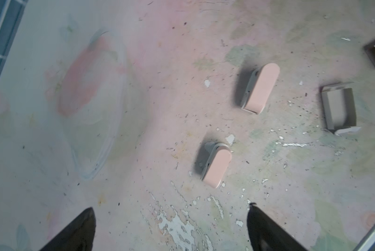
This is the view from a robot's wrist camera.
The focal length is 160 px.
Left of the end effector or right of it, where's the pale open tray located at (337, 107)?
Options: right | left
right
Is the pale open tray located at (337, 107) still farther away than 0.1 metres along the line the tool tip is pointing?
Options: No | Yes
Yes
